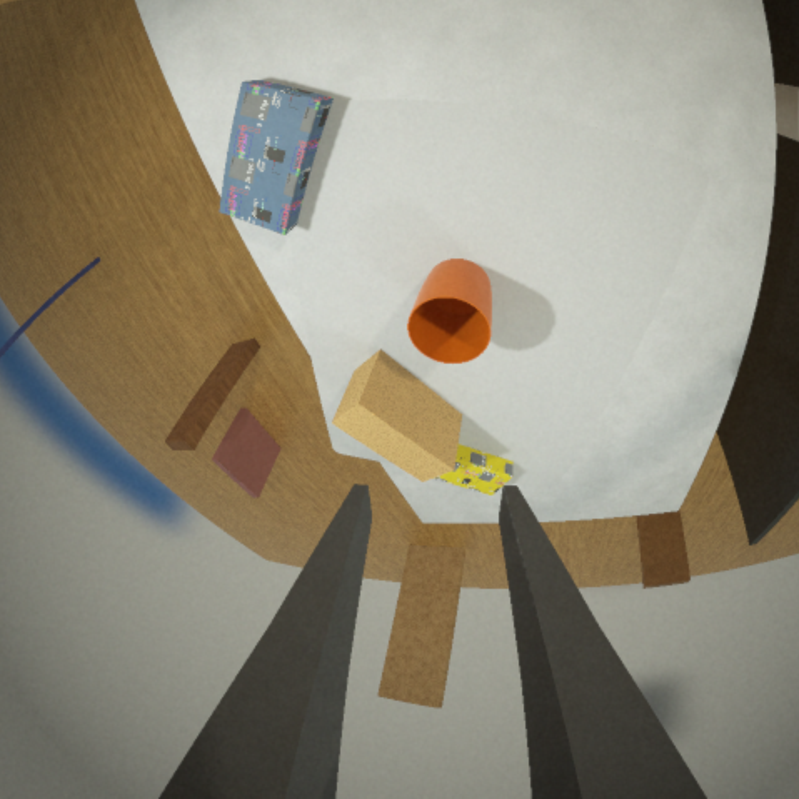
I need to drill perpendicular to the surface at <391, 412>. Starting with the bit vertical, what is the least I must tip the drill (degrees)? 89
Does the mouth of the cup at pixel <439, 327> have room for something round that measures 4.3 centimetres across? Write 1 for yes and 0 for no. 1
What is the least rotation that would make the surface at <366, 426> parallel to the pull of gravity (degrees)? 90
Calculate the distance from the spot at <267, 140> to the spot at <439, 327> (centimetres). 25.6
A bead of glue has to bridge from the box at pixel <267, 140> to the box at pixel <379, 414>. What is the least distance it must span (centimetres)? 18.3
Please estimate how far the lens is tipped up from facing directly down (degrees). 49
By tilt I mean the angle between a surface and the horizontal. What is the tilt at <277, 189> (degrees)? 0
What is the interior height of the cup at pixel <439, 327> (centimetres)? 7.9
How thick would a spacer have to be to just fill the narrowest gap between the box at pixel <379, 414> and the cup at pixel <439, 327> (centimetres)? 9.7
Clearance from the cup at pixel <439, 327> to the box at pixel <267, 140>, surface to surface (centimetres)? 15.0
